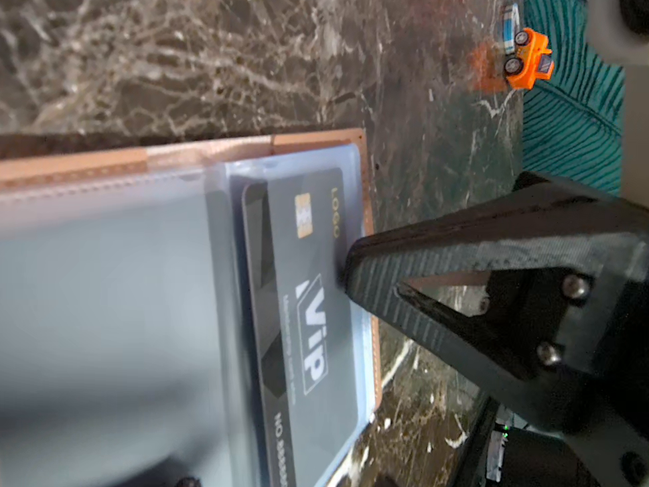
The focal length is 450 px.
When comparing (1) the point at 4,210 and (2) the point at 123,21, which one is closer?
(1) the point at 4,210

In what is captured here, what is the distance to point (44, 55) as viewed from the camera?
7.2cm

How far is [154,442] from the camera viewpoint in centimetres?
8.5

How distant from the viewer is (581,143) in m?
0.572

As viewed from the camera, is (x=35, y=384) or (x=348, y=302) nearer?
(x=35, y=384)

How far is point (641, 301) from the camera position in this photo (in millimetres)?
134

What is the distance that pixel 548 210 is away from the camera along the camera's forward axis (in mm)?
144

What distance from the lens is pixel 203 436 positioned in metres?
0.096

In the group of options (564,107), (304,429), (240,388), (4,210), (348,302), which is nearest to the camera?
(4,210)

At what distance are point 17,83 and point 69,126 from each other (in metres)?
0.010

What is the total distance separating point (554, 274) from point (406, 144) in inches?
3.88

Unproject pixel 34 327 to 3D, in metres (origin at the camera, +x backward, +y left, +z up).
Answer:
(-0.064, 0.044, -0.012)

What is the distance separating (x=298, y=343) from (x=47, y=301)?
71 mm

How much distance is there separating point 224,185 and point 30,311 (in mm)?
47

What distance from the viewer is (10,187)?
60mm

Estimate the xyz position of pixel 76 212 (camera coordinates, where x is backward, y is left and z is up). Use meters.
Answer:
(-0.068, 0.040, 0.005)

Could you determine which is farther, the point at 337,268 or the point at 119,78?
the point at 337,268

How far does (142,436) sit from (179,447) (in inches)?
0.41

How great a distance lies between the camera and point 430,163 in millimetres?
254

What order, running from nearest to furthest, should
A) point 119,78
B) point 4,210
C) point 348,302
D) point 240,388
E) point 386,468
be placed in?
point 4,210 < point 119,78 < point 240,388 < point 348,302 < point 386,468

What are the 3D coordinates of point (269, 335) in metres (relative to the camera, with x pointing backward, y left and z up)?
(-0.112, 0.014, -0.022)

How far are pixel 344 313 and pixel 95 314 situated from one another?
89mm

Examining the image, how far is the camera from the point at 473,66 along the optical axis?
32.5 cm
